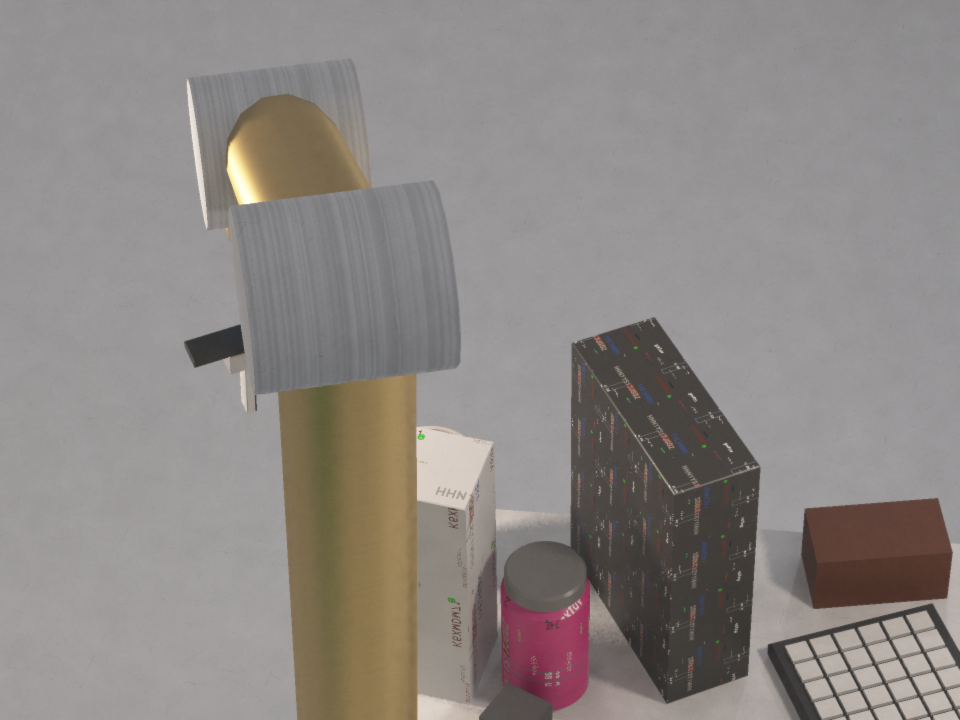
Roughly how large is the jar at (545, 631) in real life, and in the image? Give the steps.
Real span ≈ 11.9 cm
Edge pixels: (545, 541), (545, 700)
Span in the image = 700 - 541 = 159 px
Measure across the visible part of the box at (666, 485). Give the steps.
Real span ≈ 26.8 cm
Edge pixels: (666, 334), (666, 702)
Span in the image = 702 - 334 = 368 px
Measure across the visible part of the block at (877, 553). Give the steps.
Real span ≈ 7.4 cm
Edge pixels: (873, 503), (881, 603)
Span in the image = sqrt((881 - 873)^2 + (603 - 503)^2) = 100 px
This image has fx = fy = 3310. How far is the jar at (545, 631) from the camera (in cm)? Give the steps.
Distance from the camera = focal length * real span / span in the image = 3310 * 11.9 / 159 = 247.7 cm
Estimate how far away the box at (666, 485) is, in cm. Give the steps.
Distance from the camera = focal length * real span / span in the image = 3310 * 26.8 / 368 = 241.1 cm
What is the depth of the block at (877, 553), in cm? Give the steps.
Distance from the camera = focal length * real span / span in the image = 3310 * 7.4 / 100 = 244.9 cm
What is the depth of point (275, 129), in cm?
179.5
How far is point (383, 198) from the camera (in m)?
1.532
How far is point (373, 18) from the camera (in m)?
4.313
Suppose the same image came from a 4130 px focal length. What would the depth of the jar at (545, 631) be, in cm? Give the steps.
Distance from the camera = focal length * real span / span in the image = 4130 * 11.9 / 159 = 309.1 cm
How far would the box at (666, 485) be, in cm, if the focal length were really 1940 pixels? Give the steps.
Distance from the camera = focal length * real span / span in the image = 1940 * 26.8 / 368 = 141.3 cm
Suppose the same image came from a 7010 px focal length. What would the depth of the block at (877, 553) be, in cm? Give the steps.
Distance from the camera = focal length * real span / span in the image = 7010 * 7.4 / 100 = 518.7 cm
